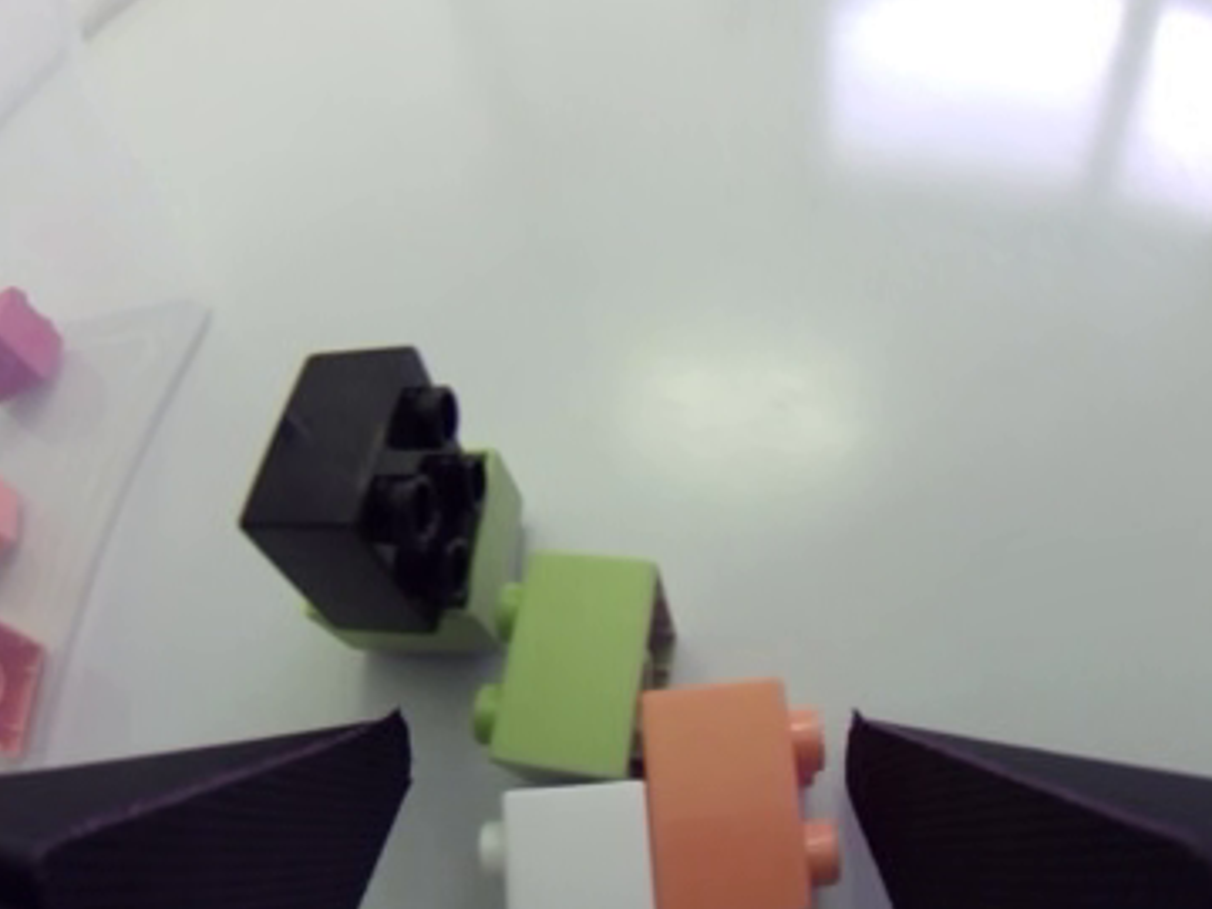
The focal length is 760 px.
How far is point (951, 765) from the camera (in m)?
0.08
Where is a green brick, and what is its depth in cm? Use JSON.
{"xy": [577, 658], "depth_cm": 10.3}
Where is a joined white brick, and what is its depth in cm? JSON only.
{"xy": [584, 907], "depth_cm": 8.8}
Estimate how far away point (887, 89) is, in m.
0.20
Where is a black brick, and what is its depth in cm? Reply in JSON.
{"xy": [372, 489], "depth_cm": 9.4}
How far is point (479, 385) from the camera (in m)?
0.17
